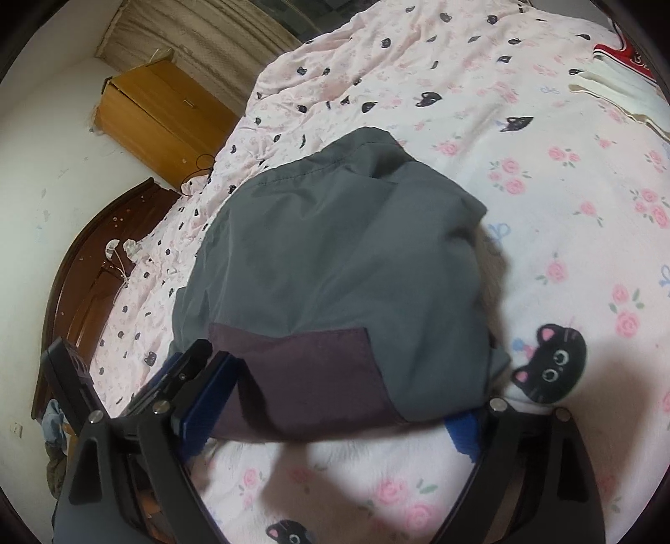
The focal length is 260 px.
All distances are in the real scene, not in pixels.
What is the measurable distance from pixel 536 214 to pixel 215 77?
2.27 meters

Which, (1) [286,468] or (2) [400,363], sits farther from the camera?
(1) [286,468]

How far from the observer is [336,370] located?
0.08 m

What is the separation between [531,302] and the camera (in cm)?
7.9

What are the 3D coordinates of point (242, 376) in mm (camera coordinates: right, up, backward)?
(-40, -44, -111)

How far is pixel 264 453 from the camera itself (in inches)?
4.75

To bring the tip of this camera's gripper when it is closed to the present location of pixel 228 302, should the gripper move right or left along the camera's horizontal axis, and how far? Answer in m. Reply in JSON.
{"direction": "left", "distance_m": 0.060}

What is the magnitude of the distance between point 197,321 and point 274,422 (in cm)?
14.6

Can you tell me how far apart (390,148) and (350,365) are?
136mm

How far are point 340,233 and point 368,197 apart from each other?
0.02 m

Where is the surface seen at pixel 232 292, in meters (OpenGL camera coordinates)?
(-0.056, -0.006, -0.145)

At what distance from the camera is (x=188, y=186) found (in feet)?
3.77

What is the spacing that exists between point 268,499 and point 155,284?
1080mm

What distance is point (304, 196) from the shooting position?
0.507 feet

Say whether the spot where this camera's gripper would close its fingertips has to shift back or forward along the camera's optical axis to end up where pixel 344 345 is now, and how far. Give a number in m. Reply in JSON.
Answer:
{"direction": "back", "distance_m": 0.047}

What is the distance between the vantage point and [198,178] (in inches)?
45.75

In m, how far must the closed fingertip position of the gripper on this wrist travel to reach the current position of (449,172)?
0.14

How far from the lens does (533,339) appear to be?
71mm

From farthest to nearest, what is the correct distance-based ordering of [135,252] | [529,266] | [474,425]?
1. [135,252]
2. [529,266]
3. [474,425]

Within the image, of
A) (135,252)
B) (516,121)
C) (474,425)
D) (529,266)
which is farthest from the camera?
(135,252)

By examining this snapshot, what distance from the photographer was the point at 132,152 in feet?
4.30

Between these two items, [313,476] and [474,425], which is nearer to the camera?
[474,425]

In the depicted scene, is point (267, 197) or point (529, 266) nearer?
point (529, 266)

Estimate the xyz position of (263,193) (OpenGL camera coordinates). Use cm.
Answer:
(-4.6, 6.3, -17.1)

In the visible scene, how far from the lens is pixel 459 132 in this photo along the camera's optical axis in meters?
0.16

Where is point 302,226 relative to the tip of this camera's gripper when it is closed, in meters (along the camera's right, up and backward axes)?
(-0.015, 0.067, -0.006)

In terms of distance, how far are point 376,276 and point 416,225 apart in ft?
0.07
